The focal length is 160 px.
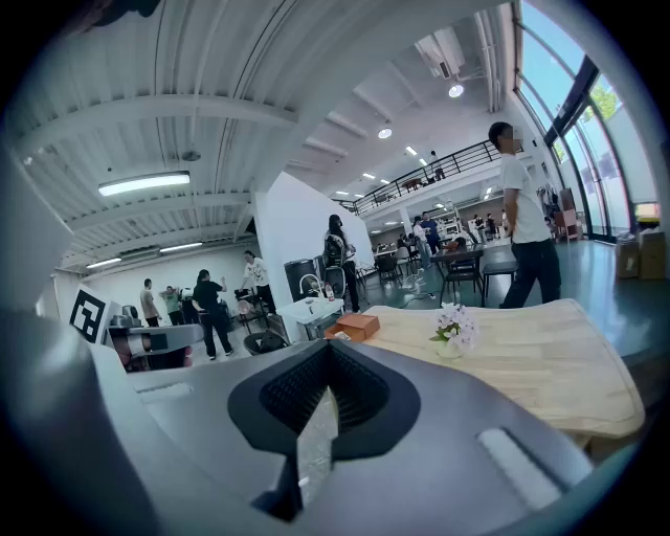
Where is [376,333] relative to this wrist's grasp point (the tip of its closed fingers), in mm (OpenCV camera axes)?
(263, 357, 764)

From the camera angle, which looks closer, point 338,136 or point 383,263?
point 383,263

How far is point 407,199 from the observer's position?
5.502m

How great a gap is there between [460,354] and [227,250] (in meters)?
5.839

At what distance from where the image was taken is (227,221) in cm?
373.0

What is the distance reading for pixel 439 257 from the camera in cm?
165.8

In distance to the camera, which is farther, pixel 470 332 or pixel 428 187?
pixel 428 187

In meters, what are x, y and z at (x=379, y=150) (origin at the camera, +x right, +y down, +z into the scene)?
(1.965, -4.792, 5.691)

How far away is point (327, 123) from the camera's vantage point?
4834 millimetres

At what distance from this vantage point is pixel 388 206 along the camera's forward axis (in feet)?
19.912

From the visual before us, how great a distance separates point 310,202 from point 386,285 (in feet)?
9.350

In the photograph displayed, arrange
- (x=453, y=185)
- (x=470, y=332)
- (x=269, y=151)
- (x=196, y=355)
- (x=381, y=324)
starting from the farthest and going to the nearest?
(x=453, y=185)
(x=196, y=355)
(x=269, y=151)
(x=381, y=324)
(x=470, y=332)

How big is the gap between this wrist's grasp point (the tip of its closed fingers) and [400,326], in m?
0.918

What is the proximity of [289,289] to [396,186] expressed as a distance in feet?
19.876

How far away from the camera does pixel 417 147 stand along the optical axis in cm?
474.9

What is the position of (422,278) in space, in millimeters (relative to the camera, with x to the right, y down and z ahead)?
(1935, 327, 3146)

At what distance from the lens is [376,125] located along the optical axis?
201.78 inches

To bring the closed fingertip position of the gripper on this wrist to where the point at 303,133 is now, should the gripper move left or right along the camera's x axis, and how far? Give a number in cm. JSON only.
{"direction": "left", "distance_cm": 31.6}

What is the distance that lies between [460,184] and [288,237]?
557.7 centimetres

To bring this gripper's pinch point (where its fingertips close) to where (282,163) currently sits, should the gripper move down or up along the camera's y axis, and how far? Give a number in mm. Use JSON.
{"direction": "up", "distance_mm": 1412}

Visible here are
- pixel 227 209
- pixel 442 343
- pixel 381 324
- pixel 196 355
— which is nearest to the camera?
pixel 442 343

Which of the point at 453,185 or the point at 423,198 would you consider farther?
the point at 423,198

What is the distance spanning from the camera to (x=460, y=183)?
4.054 meters

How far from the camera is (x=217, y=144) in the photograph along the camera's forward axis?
53.90 inches

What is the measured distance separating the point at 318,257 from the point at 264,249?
4.406 feet

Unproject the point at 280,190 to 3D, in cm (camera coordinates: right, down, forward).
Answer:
(-122.0, -170.9, 336.8)

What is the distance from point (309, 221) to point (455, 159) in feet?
17.534
